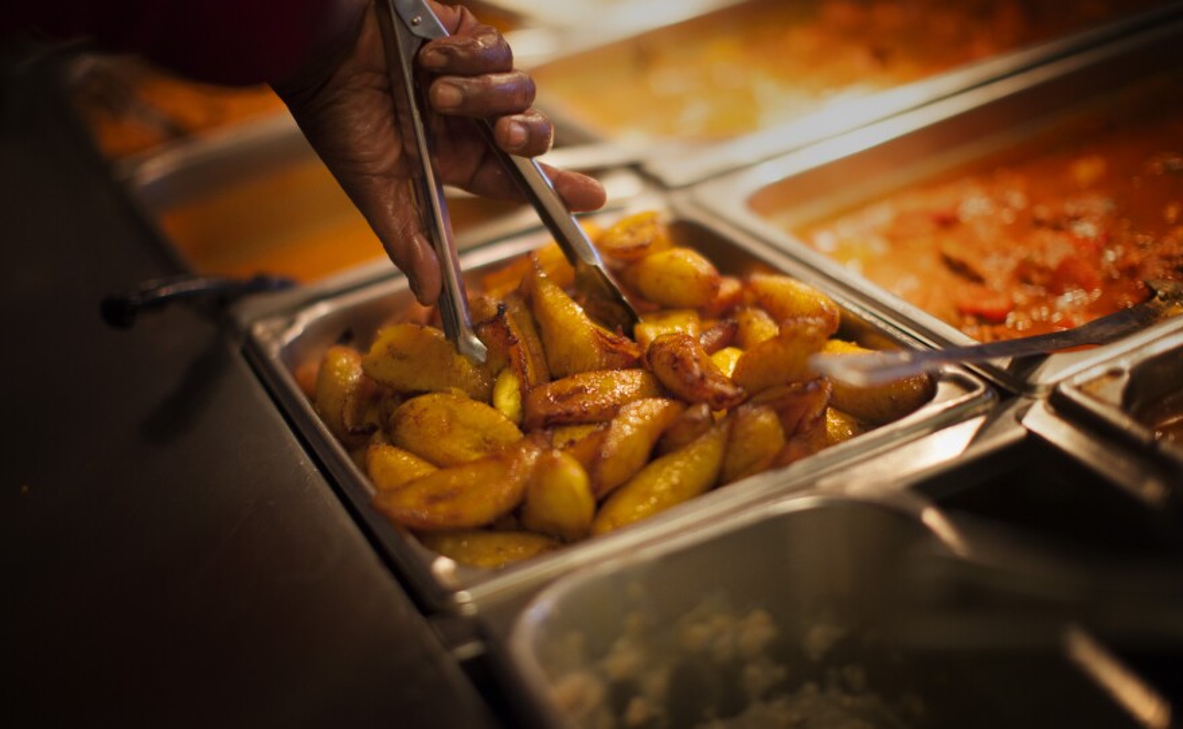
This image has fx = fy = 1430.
the golden fried plantain seen at [464, 491] long side:
2.7in.
the golden fried plantain seen at [464, 491] real width:
1.0in.
